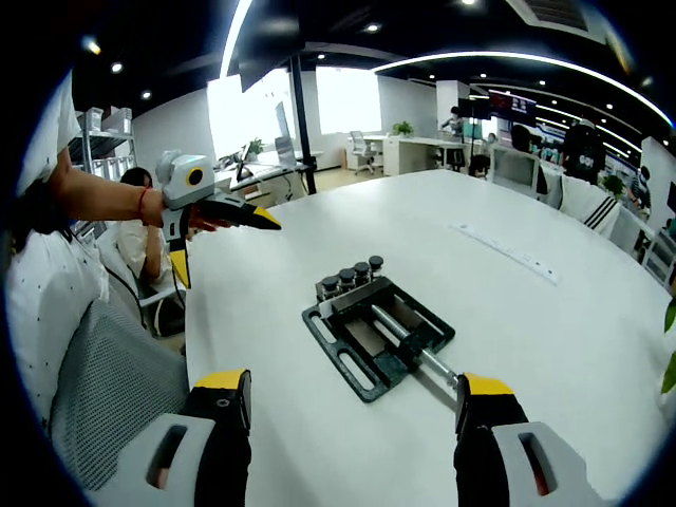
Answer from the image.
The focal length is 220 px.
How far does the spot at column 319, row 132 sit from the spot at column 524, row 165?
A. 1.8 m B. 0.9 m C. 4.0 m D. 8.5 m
C. 4.0 m
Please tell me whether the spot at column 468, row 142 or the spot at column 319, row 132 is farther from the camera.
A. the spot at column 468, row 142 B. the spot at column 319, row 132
B. the spot at column 319, row 132
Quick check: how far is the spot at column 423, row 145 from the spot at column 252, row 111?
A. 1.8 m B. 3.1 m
B. 3.1 m
